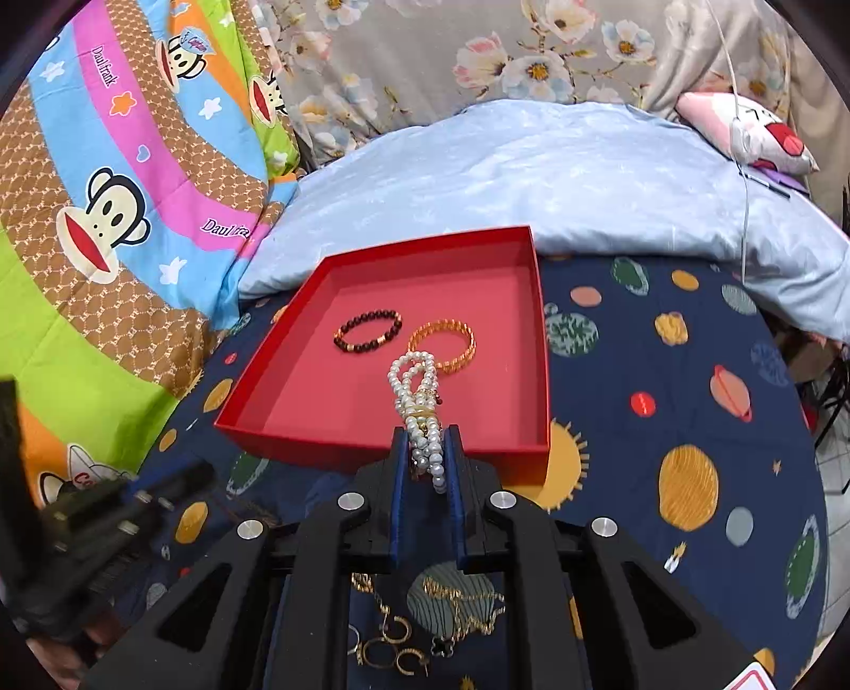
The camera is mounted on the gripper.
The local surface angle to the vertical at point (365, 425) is 88°.
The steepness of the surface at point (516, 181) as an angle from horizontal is 3°.
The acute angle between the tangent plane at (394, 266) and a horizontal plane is 84°.
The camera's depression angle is 41°.
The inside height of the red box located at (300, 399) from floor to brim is 1.9 in.
